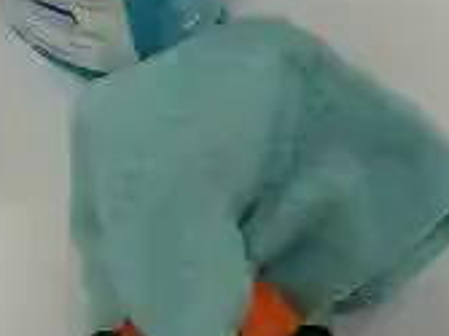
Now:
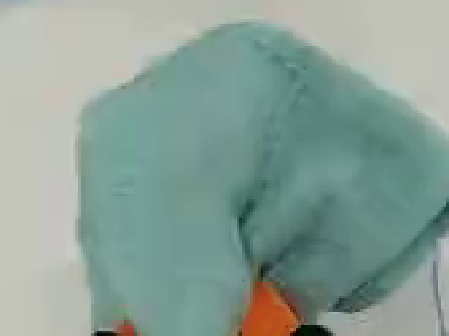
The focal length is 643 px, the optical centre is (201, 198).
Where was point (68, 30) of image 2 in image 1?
hidden
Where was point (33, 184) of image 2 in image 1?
out of view
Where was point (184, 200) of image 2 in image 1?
moved
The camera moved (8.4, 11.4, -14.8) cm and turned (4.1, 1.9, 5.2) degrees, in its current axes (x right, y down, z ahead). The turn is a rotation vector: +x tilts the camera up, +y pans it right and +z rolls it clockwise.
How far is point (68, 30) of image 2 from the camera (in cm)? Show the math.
In image 1: hidden, so can't triangulate
Depth by eye ≈ 40.2 cm
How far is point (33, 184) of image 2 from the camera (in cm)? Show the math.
In image 1: out of view, so can't triangulate
Depth by eye ≈ 35.7 cm
